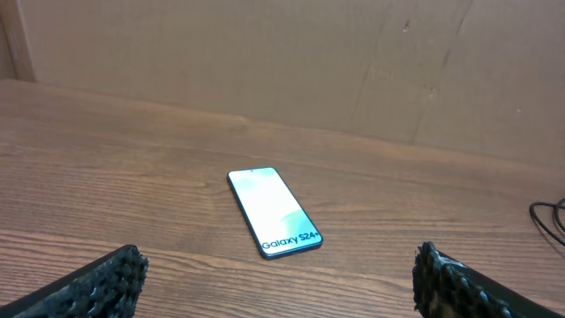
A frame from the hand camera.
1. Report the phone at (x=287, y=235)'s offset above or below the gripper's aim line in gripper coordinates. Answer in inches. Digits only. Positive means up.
-5.9
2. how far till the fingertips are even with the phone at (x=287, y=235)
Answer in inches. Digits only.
7.3
